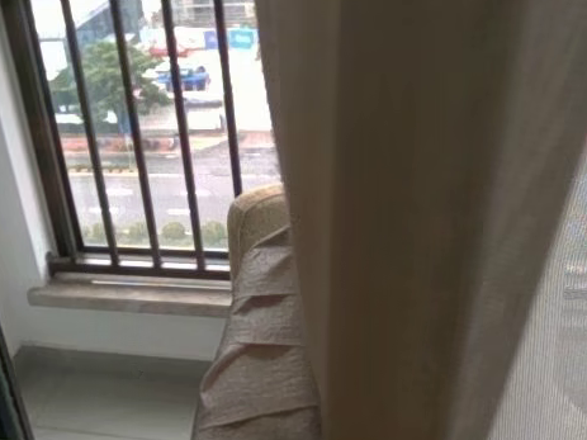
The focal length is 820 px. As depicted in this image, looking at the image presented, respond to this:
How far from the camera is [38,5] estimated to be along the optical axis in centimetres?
193.7

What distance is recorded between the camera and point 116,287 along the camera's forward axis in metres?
2.155

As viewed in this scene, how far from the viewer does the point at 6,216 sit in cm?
210.3

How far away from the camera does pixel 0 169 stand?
2042mm

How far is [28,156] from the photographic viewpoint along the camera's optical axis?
209.5cm

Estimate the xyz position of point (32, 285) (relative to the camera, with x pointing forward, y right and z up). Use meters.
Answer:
(2.191, -0.712, -0.185)

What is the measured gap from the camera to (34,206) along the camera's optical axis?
2133 millimetres

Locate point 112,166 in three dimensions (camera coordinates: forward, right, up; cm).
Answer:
(210.8, -46.8, 13.0)

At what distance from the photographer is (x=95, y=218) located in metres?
2.185

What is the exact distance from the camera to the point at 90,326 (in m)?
2.236

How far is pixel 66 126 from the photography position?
2077 mm

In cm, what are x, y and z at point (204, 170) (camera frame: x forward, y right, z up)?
(206.1, -22.4, 11.5)
